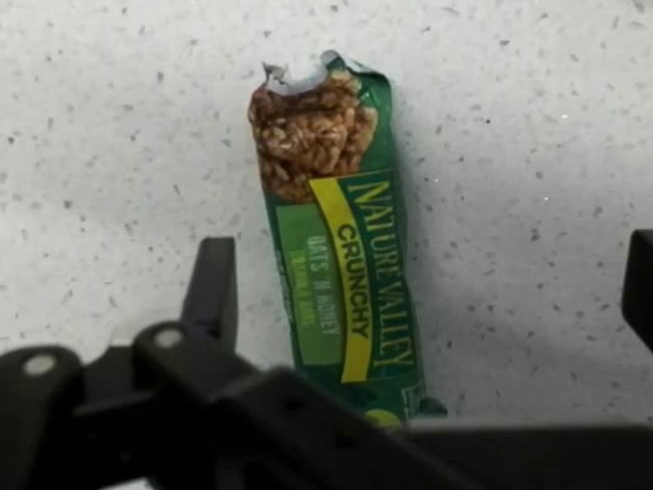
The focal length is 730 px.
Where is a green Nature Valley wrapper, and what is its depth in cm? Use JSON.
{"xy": [317, 118], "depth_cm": 20.6}
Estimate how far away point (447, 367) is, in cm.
24.8
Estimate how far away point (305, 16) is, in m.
0.22
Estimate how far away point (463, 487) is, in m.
0.07
